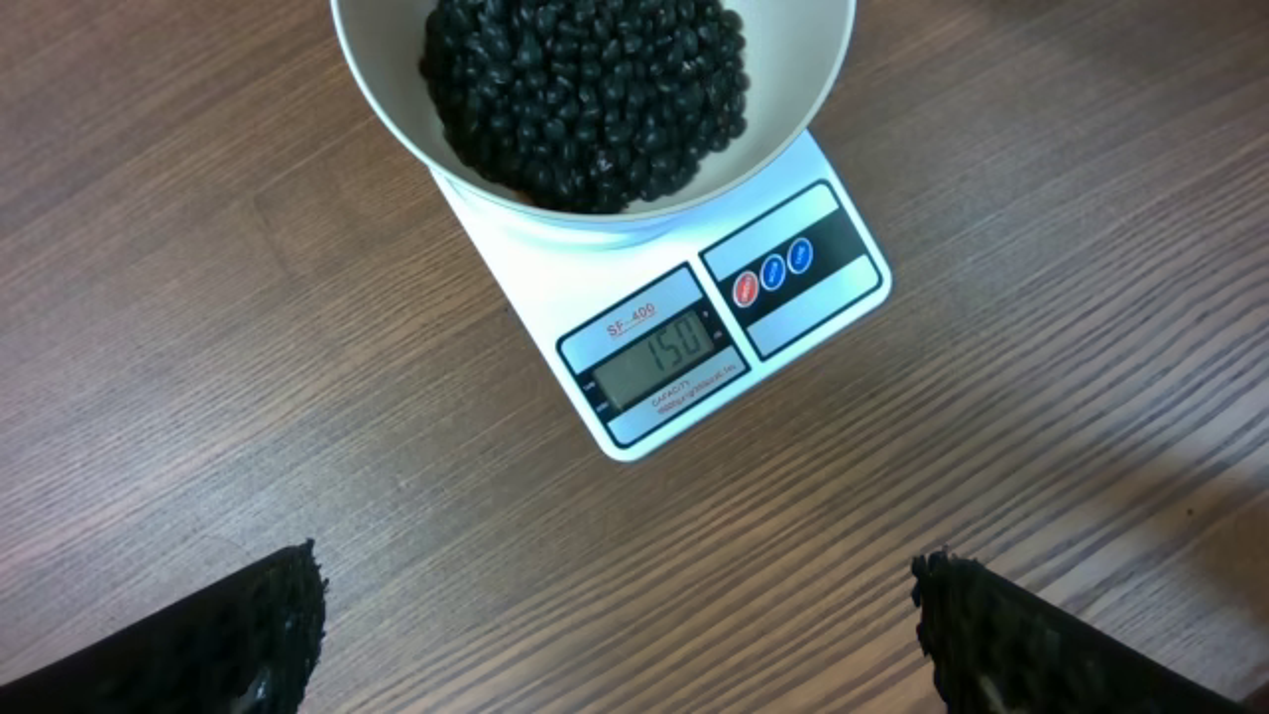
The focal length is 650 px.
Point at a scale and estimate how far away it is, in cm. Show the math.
Pixel: (667, 318)
Edges: (526, 325), (817, 147)
Span in the image = sqrt((817 - 526)^2 + (325 - 147)^2) = 341 px
Actual span ≈ 15.0 cm
Distance from the camera = focal length * actual span / span in the image = 650 * 15.0 / 341 = 28.6 cm
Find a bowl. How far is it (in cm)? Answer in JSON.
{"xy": [796, 30], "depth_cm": 23.8}
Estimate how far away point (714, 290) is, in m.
0.281
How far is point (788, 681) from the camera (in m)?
0.291
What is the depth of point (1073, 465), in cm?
30.5
